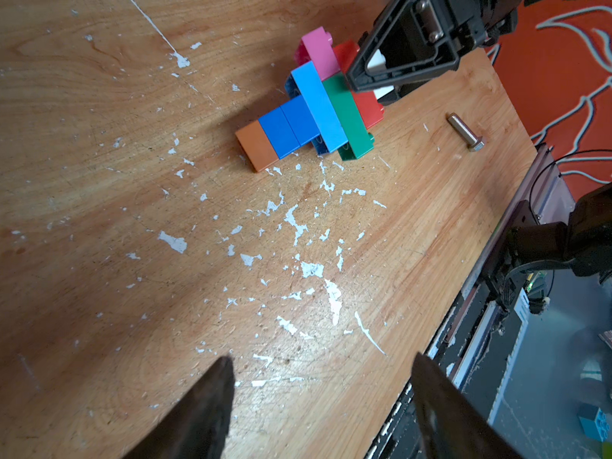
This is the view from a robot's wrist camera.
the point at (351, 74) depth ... 194 millimeters
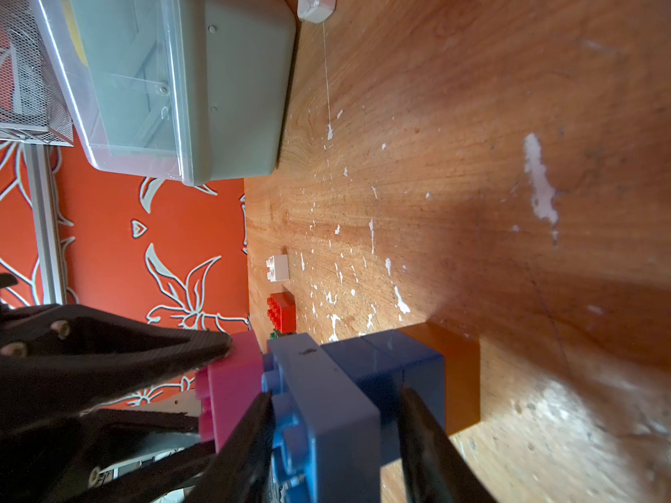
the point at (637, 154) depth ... 70 millimeters
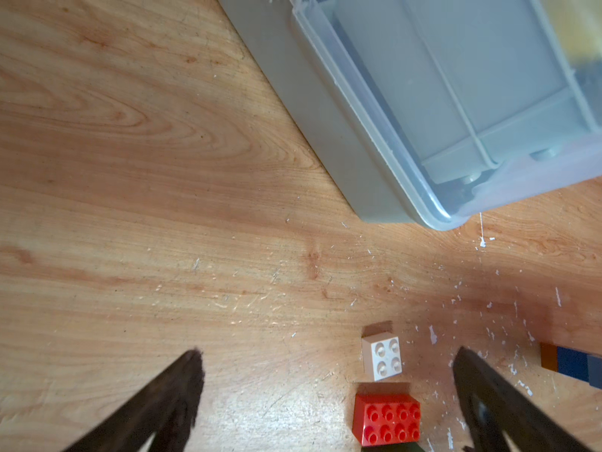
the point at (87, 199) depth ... 208 millimeters
